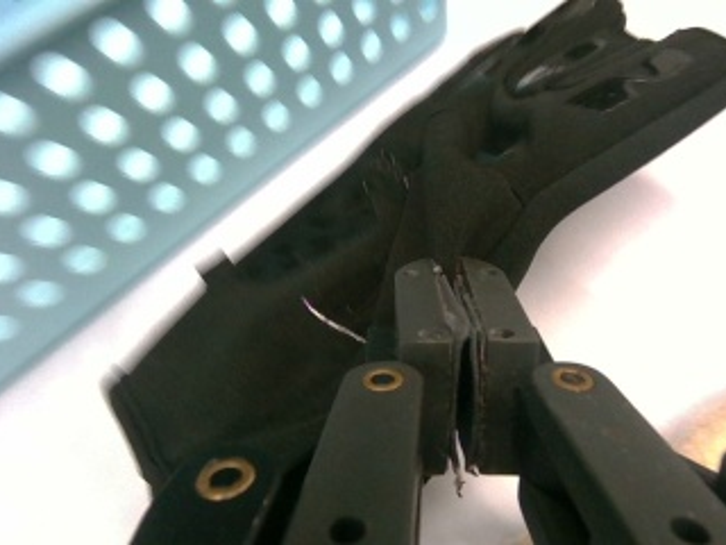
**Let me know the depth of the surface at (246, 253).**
6.7 in

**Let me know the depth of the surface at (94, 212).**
5.8 in

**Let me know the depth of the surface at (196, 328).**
6.0 in

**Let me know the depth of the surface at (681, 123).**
4.1 in

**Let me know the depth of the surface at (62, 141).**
5.1 in

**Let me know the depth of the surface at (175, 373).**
5.5 in

